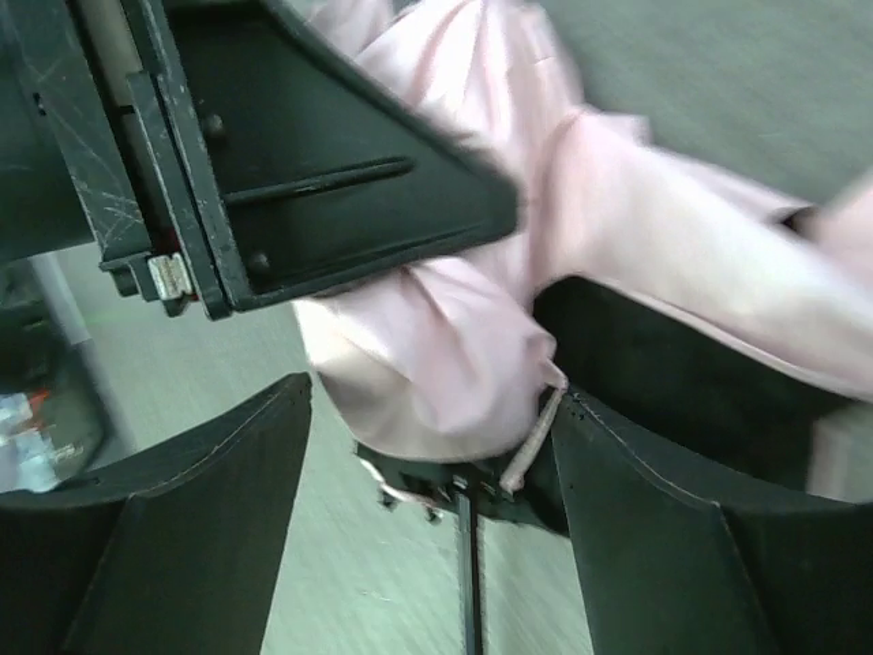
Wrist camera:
- Is the fabric located at (431, 355) inside 3.5 cm of the manipulator's finger tips?
= Yes
